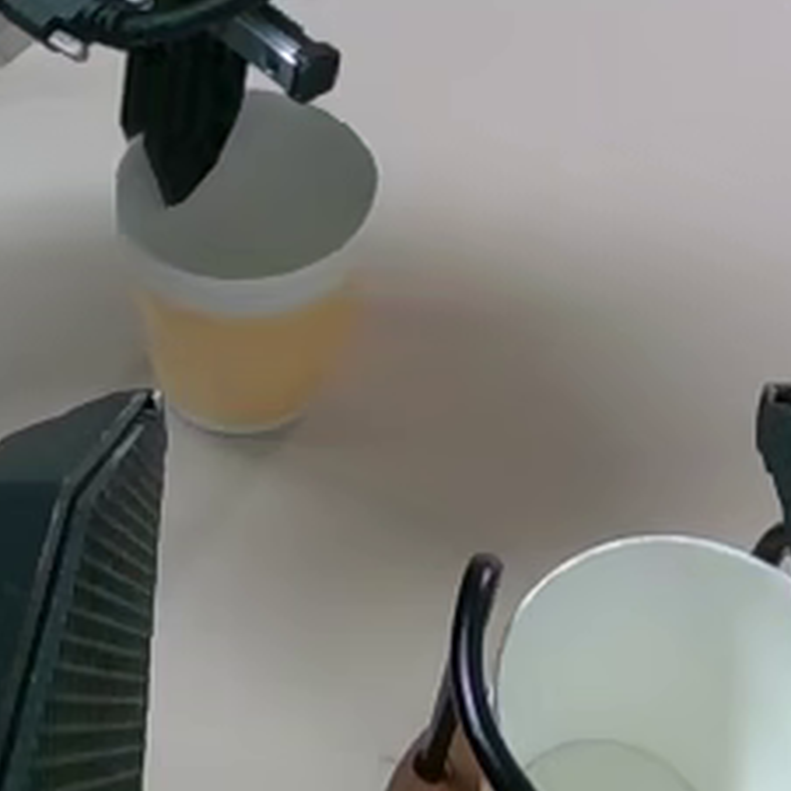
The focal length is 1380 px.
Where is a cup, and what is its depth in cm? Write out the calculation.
Position in the image: (246, 299)
Edge pixels: (131, 262), (351, 262)
Size in the image = 351 − 131 = 220 px
True size ≈ 5.7 cm
Depth = focal length × true size / size in the image = 1380 × 5.7 / 220 = 35.8 cm
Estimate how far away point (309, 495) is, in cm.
40.0
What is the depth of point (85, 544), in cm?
7.6
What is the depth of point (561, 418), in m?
0.42
